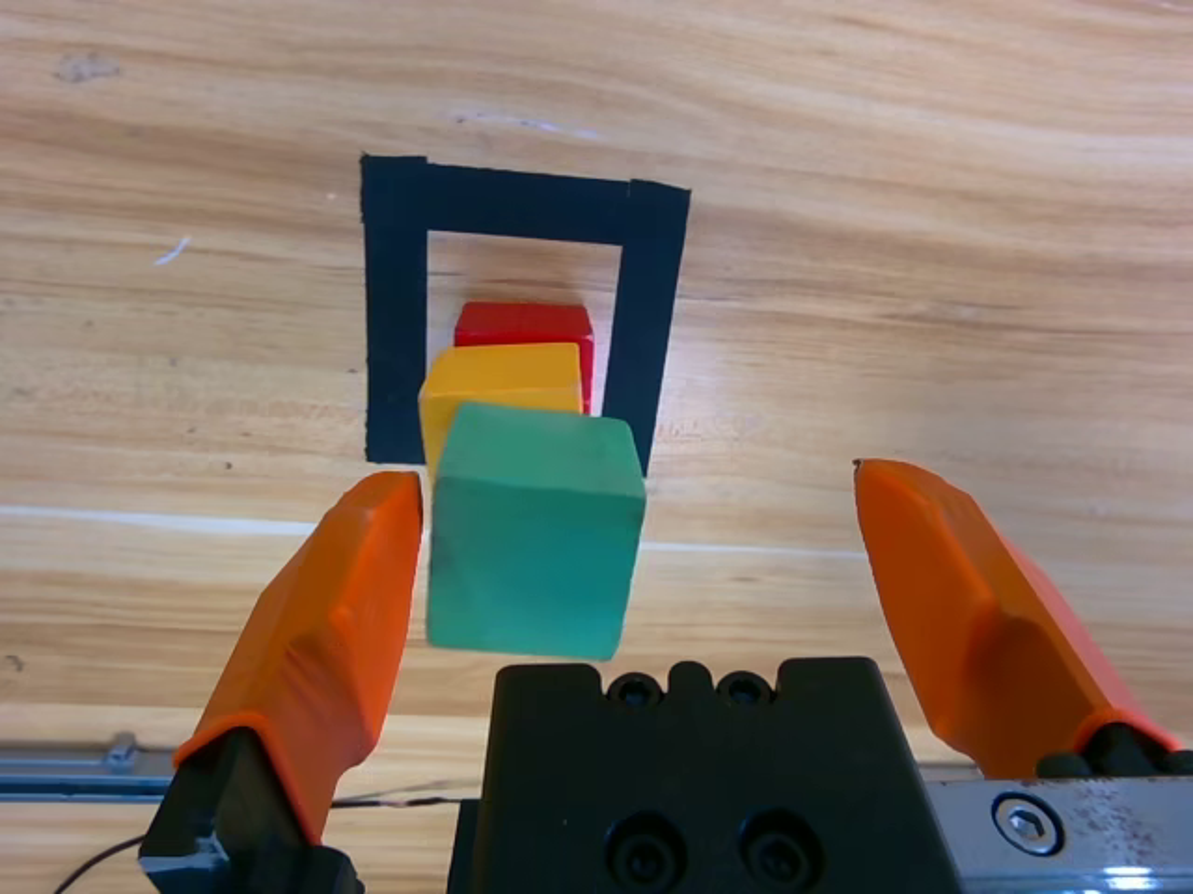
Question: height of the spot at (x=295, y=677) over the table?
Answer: approx. 17.2 centimetres

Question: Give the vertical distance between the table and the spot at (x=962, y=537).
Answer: approx. 15.6 centimetres

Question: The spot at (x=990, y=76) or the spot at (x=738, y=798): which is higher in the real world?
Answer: the spot at (x=738, y=798)

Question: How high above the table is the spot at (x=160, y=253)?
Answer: approx. 0.0 centimetres

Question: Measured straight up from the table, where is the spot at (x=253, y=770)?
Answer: approx. 18.4 centimetres

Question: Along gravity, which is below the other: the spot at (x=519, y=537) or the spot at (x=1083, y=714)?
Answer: the spot at (x=519, y=537)

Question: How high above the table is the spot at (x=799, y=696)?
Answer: approx. 18.6 centimetres

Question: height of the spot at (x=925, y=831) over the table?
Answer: approx. 20.2 centimetres

